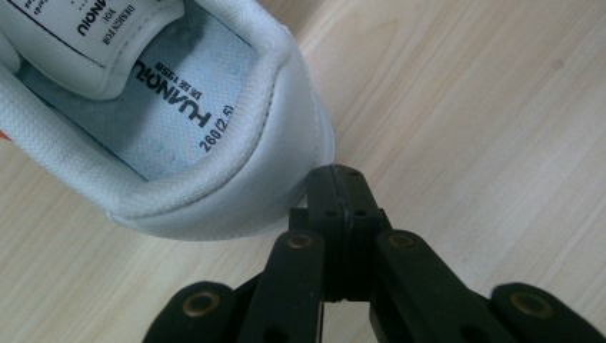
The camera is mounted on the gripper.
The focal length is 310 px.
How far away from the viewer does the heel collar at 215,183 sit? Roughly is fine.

3 inches.

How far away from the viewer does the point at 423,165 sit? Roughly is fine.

7 inches.

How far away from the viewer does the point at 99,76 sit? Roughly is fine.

5 inches.

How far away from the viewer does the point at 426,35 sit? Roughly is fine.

7 inches.

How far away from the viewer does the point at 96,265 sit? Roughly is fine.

7 inches.

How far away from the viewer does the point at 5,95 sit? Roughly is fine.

3 inches.

